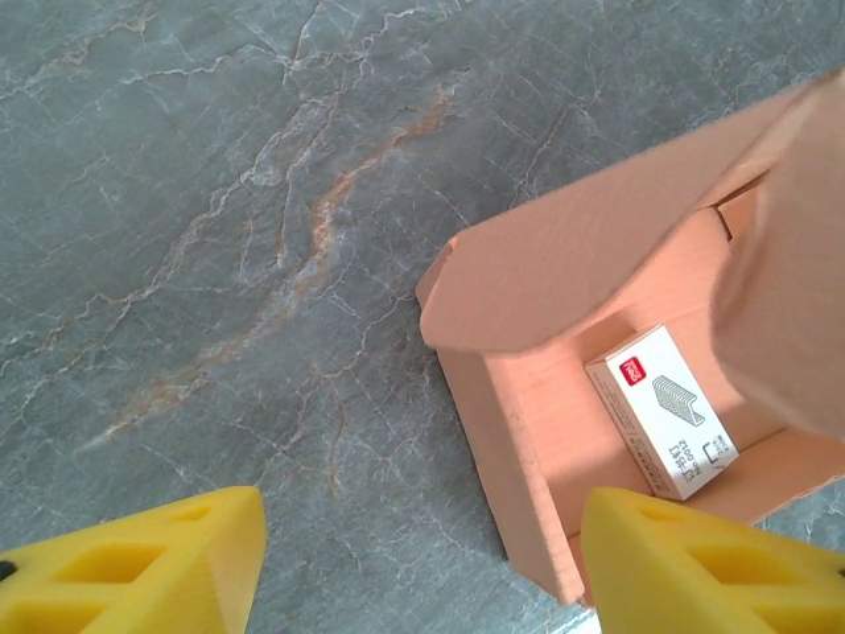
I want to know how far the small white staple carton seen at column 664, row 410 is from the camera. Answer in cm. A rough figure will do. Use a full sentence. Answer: In this image, the depth of the small white staple carton seen at column 664, row 410 is roughly 18 cm.
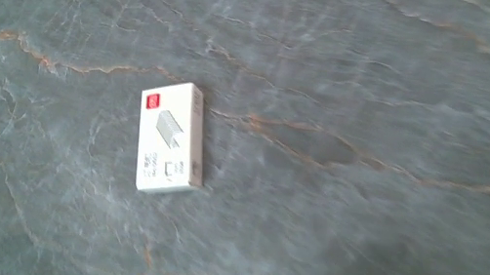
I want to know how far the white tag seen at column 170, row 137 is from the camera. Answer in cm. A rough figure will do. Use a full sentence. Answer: In this image, the depth of the white tag seen at column 170, row 137 is roughly 20 cm.
